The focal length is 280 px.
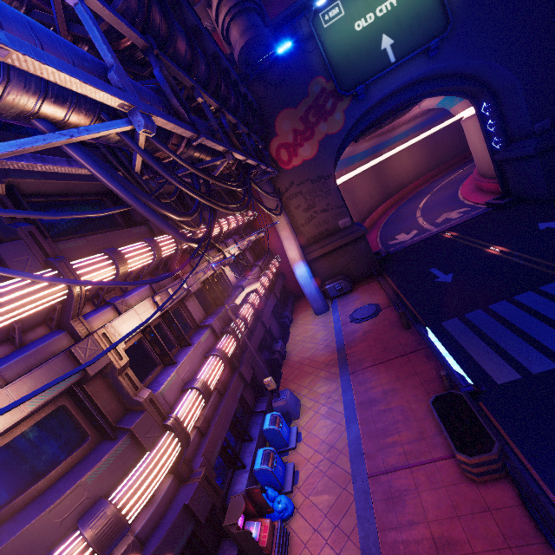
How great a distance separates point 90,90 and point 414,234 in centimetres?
2943

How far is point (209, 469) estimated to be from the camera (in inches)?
319

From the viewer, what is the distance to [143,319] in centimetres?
844

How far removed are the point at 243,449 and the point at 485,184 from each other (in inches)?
1275

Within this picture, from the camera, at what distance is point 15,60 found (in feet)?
9.34

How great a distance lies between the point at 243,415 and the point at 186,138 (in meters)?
11.0

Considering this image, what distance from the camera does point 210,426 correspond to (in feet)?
30.6

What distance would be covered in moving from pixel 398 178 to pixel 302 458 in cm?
5227

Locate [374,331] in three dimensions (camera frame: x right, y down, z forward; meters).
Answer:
(5.35, 3.00, 15.34)

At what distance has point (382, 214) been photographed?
1780 inches

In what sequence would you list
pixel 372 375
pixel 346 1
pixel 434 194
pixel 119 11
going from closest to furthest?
pixel 119 11, pixel 372 375, pixel 346 1, pixel 434 194

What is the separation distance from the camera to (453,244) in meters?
21.1

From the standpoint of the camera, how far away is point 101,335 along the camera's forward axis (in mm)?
6582

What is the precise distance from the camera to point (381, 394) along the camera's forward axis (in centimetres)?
1105

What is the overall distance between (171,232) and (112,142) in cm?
207

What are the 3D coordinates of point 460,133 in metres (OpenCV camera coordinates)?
(35.99, -28.30, 54.72)

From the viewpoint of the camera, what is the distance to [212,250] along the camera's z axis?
50.9 ft

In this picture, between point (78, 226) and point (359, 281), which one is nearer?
point (78, 226)

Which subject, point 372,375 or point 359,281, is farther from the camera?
point 359,281

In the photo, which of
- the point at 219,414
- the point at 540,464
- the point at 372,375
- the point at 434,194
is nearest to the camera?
the point at 540,464

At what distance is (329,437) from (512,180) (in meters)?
25.2

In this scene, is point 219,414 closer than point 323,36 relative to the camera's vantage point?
Yes

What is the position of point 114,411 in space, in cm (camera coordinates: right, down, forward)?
(-392, 322, 666)
